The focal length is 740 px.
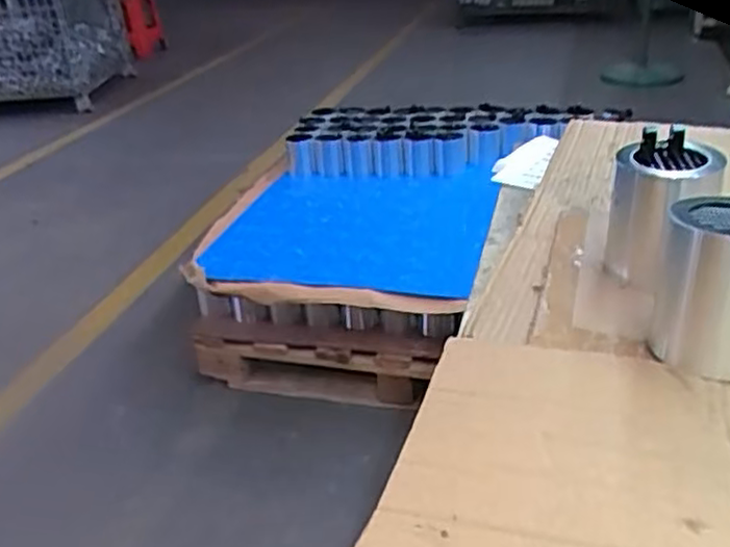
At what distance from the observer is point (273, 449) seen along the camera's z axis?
1.664 metres

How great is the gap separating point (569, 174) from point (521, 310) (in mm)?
317

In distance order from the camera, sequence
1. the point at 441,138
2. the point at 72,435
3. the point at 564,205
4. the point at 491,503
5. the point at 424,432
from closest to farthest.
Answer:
the point at 491,503 < the point at 424,432 < the point at 564,205 < the point at 72,435 < the point at 441,138

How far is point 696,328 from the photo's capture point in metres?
0.545

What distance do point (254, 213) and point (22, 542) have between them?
0.984 m

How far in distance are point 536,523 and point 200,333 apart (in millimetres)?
1496

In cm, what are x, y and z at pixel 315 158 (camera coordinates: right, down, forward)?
(-15.6, -35.9, 231.1)

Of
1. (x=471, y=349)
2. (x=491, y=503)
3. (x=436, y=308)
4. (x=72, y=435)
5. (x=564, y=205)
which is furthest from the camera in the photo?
(x=72, y=435)

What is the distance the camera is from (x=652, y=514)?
0.415 metres

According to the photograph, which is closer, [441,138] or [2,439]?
[2,439]

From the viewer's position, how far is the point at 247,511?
1563 millimetres

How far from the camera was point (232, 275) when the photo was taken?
1.769m

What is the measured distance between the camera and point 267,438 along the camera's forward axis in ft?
5.601

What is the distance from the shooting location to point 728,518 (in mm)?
413

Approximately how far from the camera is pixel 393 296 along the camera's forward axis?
63.44 inches

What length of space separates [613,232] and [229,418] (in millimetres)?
1281

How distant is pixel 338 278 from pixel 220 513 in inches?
22.51

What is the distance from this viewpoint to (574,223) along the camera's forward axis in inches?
30.86

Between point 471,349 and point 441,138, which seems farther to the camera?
point 441,138

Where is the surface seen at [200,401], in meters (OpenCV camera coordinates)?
(-0.402, 0.314, 1.806)

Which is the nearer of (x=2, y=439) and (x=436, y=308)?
(x=436, y=308)

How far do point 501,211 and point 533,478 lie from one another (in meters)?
0.465

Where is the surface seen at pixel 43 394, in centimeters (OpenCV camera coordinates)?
(-81.0, 30.5, 185.1)
